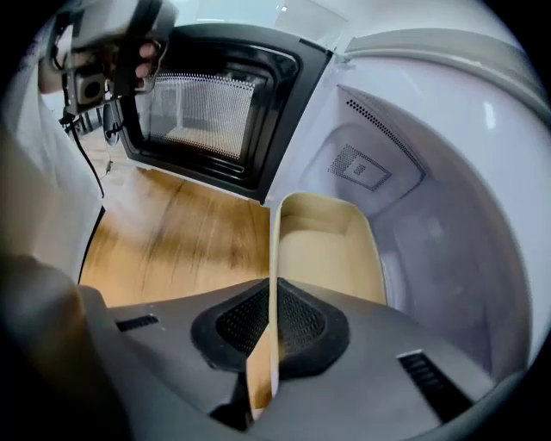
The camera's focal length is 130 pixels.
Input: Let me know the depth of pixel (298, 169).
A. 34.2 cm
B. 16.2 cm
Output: B.
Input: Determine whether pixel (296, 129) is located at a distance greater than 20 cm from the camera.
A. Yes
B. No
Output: B.
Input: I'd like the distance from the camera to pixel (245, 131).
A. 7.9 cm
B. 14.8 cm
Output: B.
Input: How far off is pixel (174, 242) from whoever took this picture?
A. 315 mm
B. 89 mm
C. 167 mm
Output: C.
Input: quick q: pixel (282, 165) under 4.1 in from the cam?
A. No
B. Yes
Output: A.
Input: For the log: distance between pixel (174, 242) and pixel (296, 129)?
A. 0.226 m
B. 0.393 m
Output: A.
